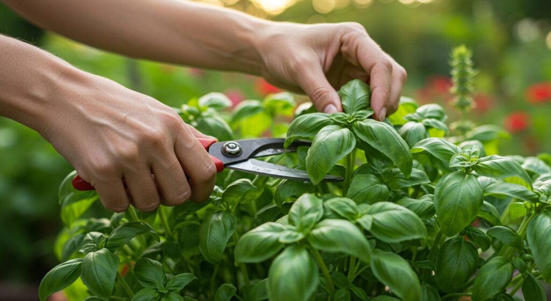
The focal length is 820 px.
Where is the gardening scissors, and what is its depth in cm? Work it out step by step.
Location: (245, 160)
Opposite edges: (72, 180), (341, 177)
Span in pixels = √((341 − 72)² + (180 − 177)²) = 269 px
Physical span ≈ 22.0 cm
Depth = focal length × physical span ÷ span in pixels = 820 × 22.0 ÷ 269 = 67.1 cm
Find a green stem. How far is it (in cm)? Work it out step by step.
Location: (324, 271)
Opposite edges: (311, 246), (334, 297)
Span in pixels = √((334 − 311)² + (297 − 246)²) = 56 px
Physical span ≈ 3.9 cm
Depth = focal length × physical span ÷ span in pixels = 820 × 3.9 ÷ 56 = 57.1 cm
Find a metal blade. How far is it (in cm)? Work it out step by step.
Location: (275, 170)
Opposite edges: (227, 165), (343, 180)
Span in pixels = √((343 − 227)² + (180 − 165)²) = 117 px
Physical span ≈ 9.3 cm
Depth = focal length × physical span ÷ span in pixels = 820 × 9.3 ÷ 117 = 65.2 cm
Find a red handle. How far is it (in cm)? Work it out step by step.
Location: (203, 141)
Opposite edges: (72, 186), (217, 158)
Span in pixels = √((217 − 72)² + (186 − 158)²) = 148 px
Physical span ≈ 11.3 cm
Depth = focal length × physical span ÷ span in pixels = 820 × 11.3 ÷ 148 = 62.6 cm
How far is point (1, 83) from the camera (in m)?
0.593
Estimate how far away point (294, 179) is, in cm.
64.1
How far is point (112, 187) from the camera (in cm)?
60.3
